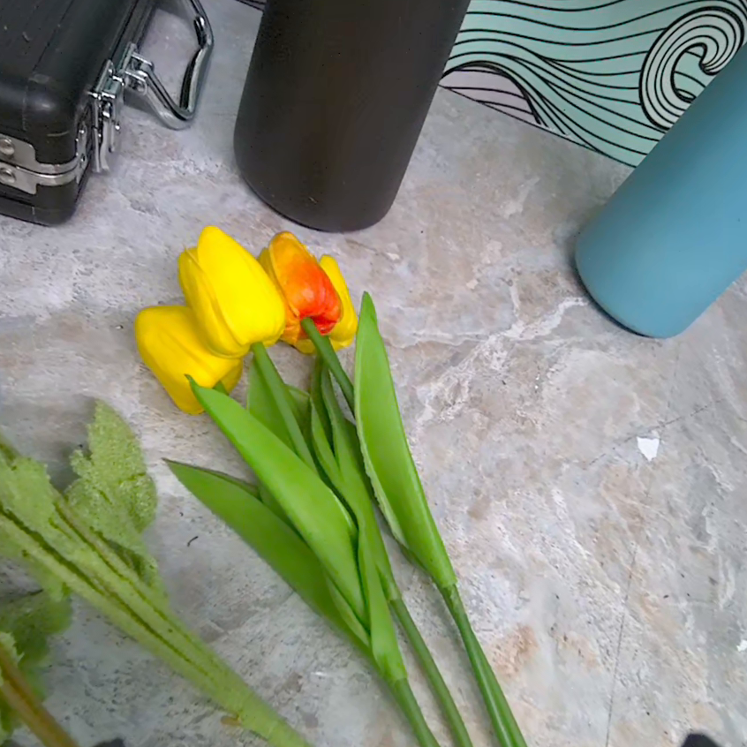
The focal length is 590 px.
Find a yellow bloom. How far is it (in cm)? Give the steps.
Location: (232, 296)
Edges: (203, 230), (255, 344)
Apparent span = √((255 - 203)² + (344 - 230)²) = 125 px
Actual span ≈ 4.5 cm
Distance from the camera = focal length · actual span / apparent span = 590 · 4.5 / 125 = 21.2 cm
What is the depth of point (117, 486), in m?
0.224
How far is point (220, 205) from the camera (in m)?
0.334
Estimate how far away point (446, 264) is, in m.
0.386
